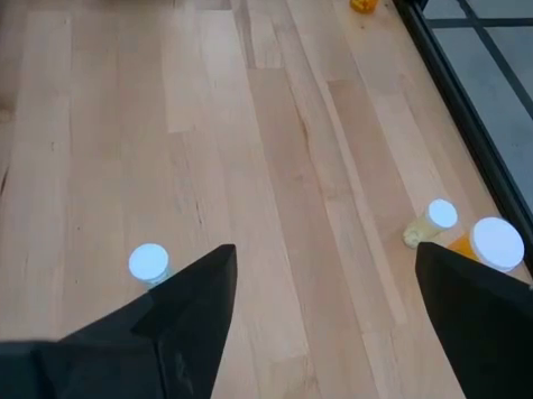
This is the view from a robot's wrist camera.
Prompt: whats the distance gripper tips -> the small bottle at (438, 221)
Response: ~22.8 cm

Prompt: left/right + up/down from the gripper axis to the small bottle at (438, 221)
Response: right 10.8 cm, down 7.1 cm

